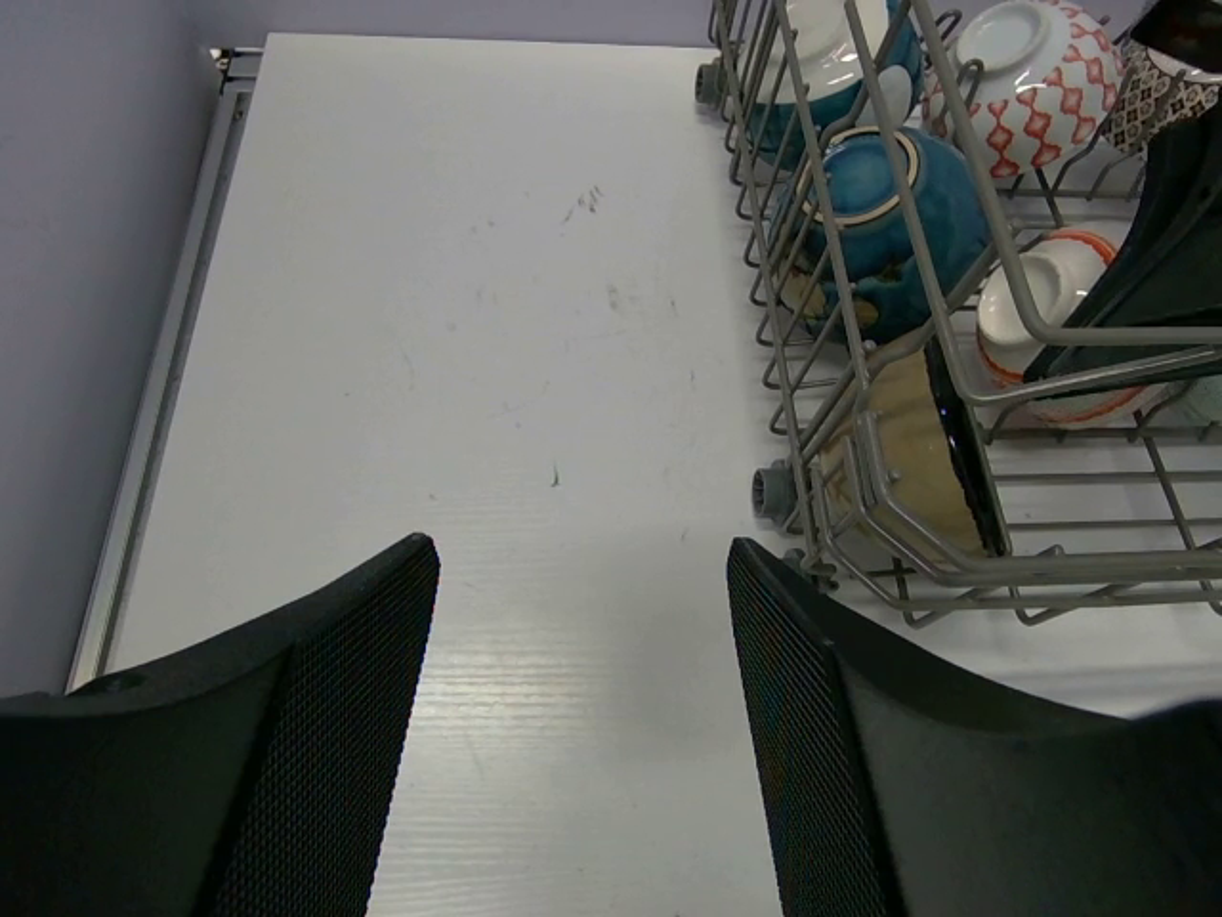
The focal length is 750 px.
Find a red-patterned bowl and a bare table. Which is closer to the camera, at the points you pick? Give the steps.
Red-patterned bowl: at (1041, 75), depth ≈ 43.3 cm
Bare table: at (476, 287), depth ≈ 48.8 cm
Comparison: 43.3 < 48.8
Closer: red-patterned bowl
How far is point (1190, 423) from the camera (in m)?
0.440
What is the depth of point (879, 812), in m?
0.067
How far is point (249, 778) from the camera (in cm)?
7.5
